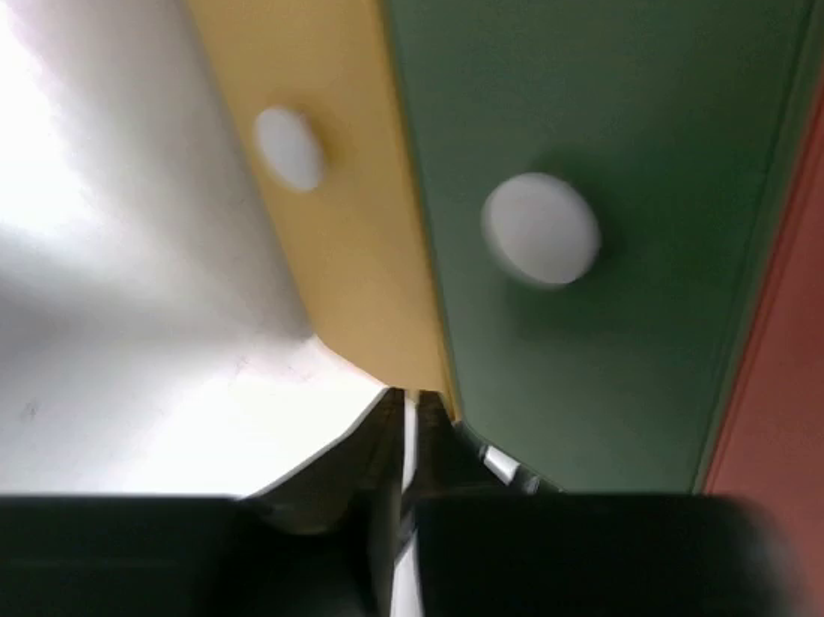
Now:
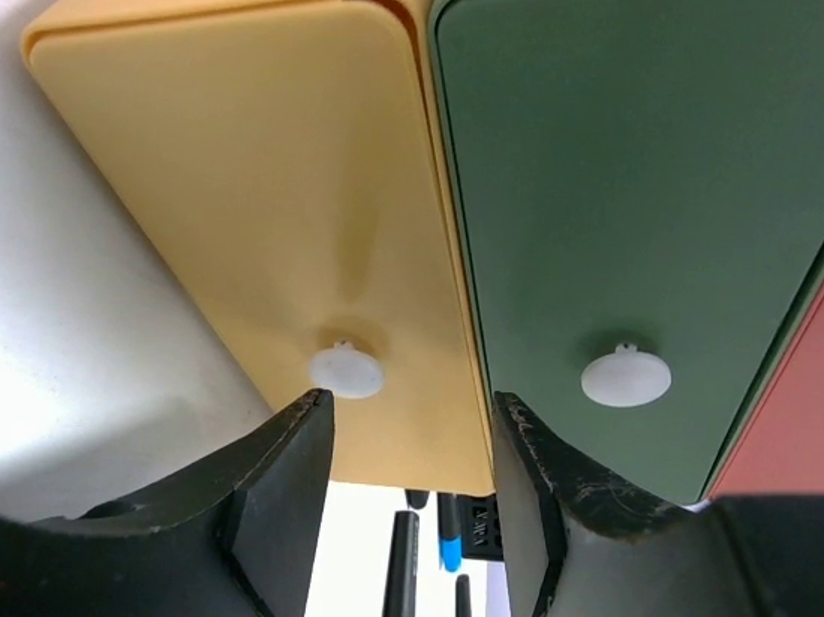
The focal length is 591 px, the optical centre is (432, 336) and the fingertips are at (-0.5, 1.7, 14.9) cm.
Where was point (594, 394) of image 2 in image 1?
[508, 250]
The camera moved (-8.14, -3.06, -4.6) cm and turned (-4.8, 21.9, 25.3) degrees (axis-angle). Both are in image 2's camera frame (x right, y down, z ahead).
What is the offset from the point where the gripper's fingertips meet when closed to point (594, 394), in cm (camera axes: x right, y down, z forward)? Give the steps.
Match in image 1: (508, 250)
Lens distortion: small
Corrected for the turn = (508, 250) rotated by (4.8, -21.9, -25.3) degrees = (226, 221)
Disparity in x = 226 − 594 = -368 px
Pixels from centre = 226 − 432 = -206 px
Depth = (focal length × move right − pixels from centre × move ahead) / disparity = (591 × (-8.14) − (-206) × (-4.6)) / (-368) = (-4810.74 − 947.6) / (-368) = -5758.34 / (-368) = 15.6 cm
Right of the camera = (x − centre x) × depth / focal length = (594 − 432) × 15.6 / 591 = 4.3 cm
Down from the camera = (y − centre y) × depth / focal length = (394 − 336) × 15.6 / 591 = 1.5 cm
Offset = (right, down, depth) − fingertips = (4.3, 1.5, 15.6) − (-0.5, 1.7, 14.9) = (4.8, -0.2, 0.7) cm
Between the fingers? maybe
